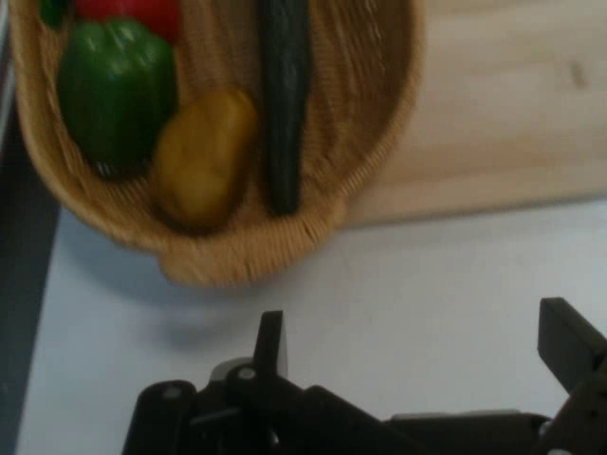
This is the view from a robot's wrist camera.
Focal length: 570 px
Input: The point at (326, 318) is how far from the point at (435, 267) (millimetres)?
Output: 84 millimetres
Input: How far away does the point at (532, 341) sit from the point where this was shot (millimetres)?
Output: 381 millimetres
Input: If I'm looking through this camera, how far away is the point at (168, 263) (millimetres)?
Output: 323 millimetres
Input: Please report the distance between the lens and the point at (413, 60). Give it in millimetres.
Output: 368 millimetres
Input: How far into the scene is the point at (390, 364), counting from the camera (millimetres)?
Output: 384 millimetres
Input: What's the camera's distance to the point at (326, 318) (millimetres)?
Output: 396 millimetres
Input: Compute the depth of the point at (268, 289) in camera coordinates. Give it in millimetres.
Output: 403 millimetres
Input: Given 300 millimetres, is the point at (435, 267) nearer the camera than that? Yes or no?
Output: no
